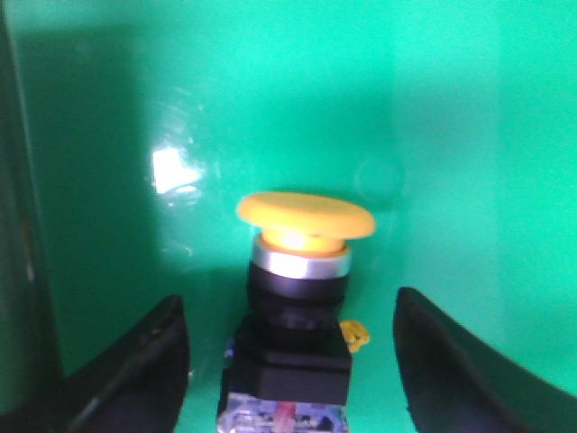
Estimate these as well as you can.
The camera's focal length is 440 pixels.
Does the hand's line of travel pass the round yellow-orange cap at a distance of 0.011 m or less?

no

